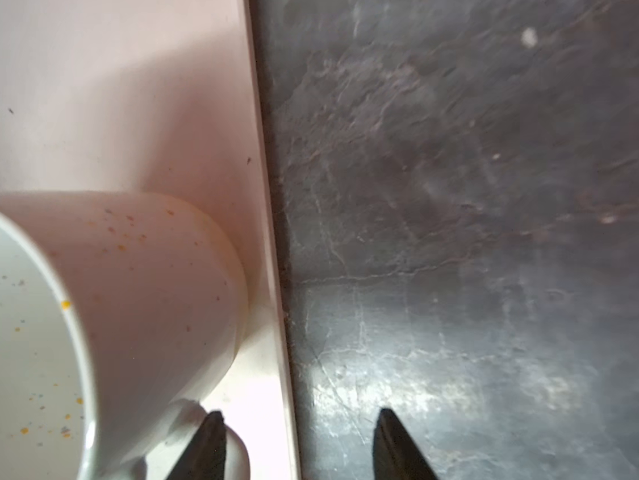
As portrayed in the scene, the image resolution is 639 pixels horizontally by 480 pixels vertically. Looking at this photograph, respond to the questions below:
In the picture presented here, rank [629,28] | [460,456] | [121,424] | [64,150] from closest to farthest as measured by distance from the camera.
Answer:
[121,424]
[629,28]
[460,456]
[64,150]

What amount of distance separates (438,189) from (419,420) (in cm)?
8.9

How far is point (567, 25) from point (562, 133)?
1.36 inches

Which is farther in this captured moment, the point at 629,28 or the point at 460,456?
the point at 460,456

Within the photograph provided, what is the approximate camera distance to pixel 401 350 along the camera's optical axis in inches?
6.43

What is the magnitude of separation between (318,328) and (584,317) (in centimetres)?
10.0

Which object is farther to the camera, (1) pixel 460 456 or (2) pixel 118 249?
(1) pixel 460 456

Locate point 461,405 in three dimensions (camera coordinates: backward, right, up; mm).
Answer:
(-160, 56, -61)

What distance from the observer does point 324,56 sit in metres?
0.16

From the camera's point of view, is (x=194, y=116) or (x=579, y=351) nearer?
(x=579, y=351)

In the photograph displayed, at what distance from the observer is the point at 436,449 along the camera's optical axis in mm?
164

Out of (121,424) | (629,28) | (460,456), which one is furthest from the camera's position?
(460,456)

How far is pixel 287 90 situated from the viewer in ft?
0.54

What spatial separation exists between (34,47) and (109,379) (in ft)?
0.65

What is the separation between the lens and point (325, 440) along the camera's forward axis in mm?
176

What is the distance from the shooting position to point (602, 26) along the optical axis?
0.438 ft

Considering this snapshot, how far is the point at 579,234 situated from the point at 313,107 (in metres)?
0.11

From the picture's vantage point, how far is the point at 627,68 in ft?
0.44

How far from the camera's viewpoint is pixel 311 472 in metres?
0.18

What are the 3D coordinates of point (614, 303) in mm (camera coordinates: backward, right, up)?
(-142, 103, -20)

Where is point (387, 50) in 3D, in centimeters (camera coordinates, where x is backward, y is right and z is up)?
(-15.2, 2.7, 7.1)

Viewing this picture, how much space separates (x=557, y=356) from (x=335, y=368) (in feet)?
0.28

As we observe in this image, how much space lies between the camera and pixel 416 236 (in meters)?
0.16
